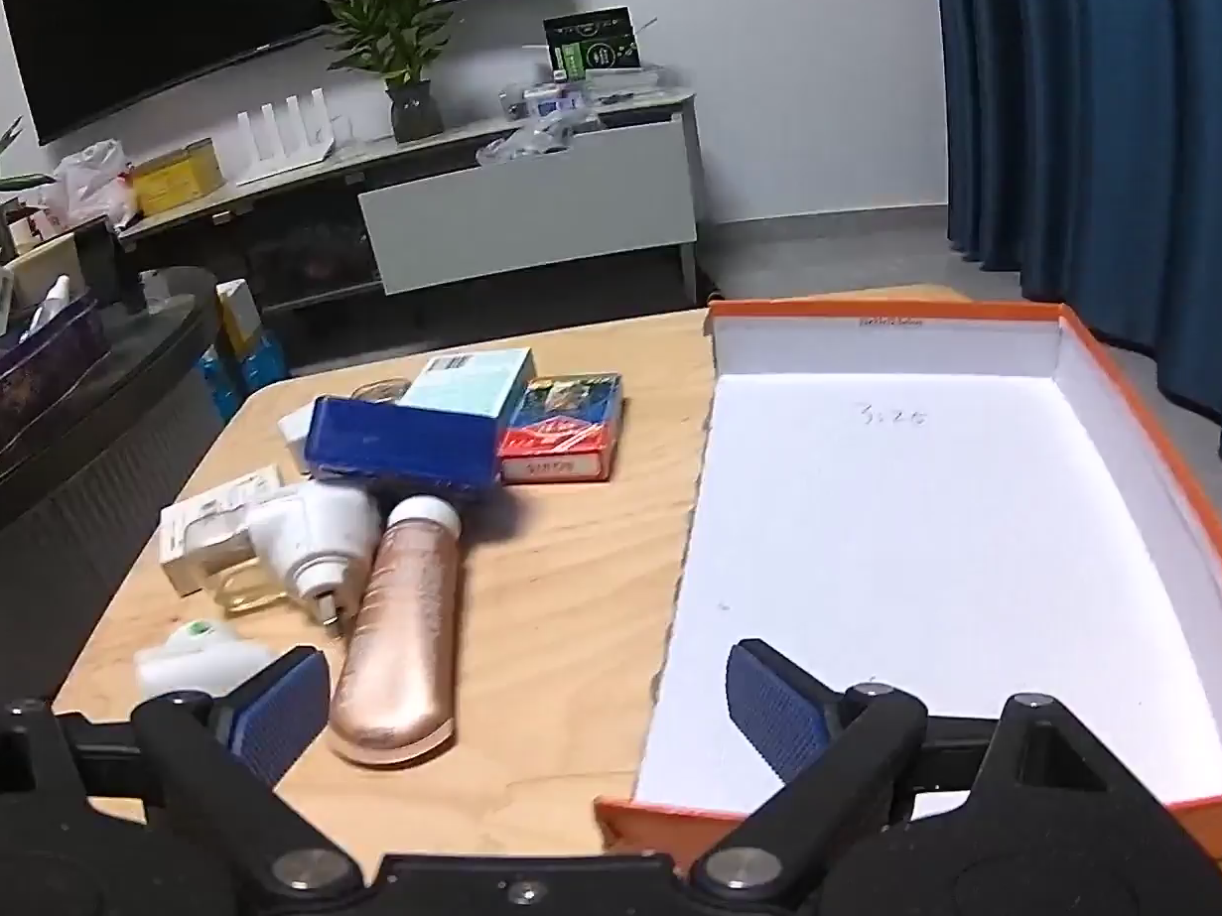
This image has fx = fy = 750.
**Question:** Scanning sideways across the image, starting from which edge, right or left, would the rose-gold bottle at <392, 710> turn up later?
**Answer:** Right

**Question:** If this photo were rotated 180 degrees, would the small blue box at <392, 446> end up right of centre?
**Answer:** Yes

